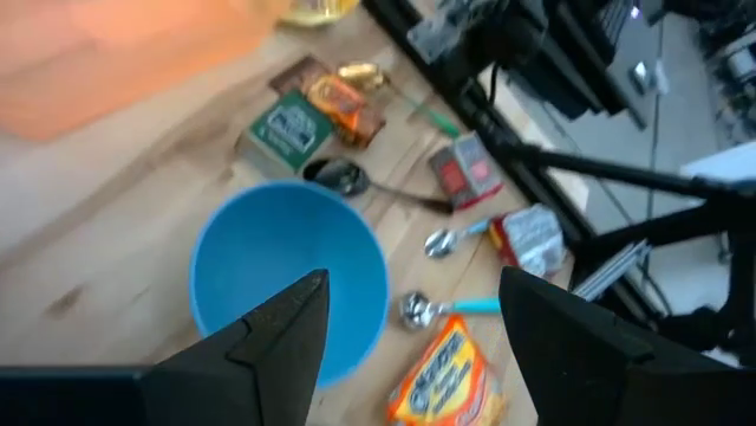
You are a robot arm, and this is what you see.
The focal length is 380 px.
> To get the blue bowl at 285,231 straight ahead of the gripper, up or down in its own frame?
Down
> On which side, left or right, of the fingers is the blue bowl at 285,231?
Left
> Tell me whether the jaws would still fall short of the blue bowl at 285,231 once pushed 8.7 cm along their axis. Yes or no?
Yes
